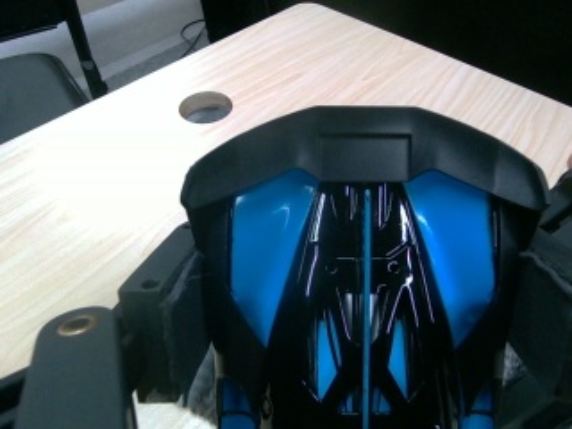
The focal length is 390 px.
From point (190, 156) to the tabletop seen at (206, 106) it is 72 mm.
From point (562, 149) to point (204, 202) it is 379 mm.
From point (524, 127) to point (553, 136) it is 27 mm.
From point (269, 258) to point (349, 81) it is 361 mm.
From the viewpoint of this photo, the tabletop seen at (206, 106) is 378 mm away.
Between point (524, 127) and point (269, 258), the more distant from the lens is point (524, 127).
Point (204, 202) sits 77 mm from the camera.
Looking at point (349, 81) and point (562, 149), what sits nearer the lens is point (562, 149).
